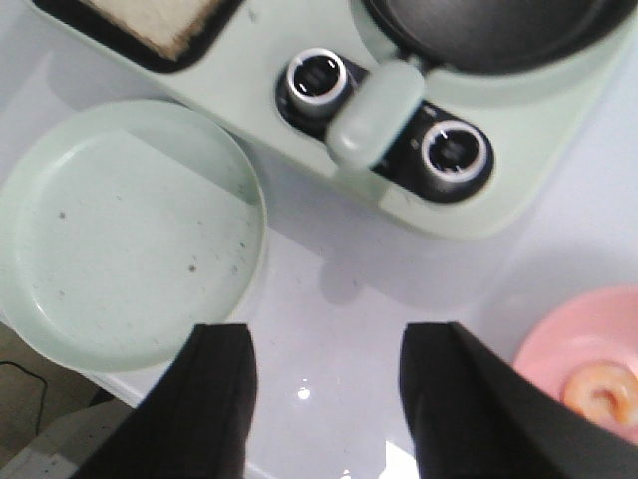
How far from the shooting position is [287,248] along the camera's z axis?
12.60 inches

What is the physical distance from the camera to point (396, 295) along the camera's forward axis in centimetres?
31.2

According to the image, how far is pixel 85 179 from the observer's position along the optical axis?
0.33m

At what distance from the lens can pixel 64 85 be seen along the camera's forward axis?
349 mm

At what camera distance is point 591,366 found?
28.7 cm

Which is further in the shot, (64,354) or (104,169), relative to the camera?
(104,169)

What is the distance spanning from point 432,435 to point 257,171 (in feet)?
0.87

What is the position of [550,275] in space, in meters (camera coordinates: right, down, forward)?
(0.143, 0.029, 0.308)

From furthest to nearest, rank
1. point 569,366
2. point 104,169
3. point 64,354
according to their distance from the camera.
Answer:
point 104,169
point 64,354
point 569,366

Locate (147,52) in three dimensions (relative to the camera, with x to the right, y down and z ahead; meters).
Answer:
(-0.102, -0.102, 0.284)

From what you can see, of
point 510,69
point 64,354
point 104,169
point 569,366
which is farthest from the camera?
point 104,169

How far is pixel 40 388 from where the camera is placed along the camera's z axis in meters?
1.12

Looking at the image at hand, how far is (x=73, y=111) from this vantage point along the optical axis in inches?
13.61

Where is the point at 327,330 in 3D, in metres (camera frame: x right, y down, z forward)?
(0.003, 0.065, 0.311)

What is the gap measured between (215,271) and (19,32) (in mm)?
232

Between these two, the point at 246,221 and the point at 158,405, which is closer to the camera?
the point at 158,405

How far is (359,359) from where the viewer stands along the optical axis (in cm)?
30.7

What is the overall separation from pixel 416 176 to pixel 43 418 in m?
1.17

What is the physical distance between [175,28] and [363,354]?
225 millimetres

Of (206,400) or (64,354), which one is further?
(64,354)

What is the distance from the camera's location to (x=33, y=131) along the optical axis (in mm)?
345

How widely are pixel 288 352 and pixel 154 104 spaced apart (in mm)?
183

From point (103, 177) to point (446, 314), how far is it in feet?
0.80
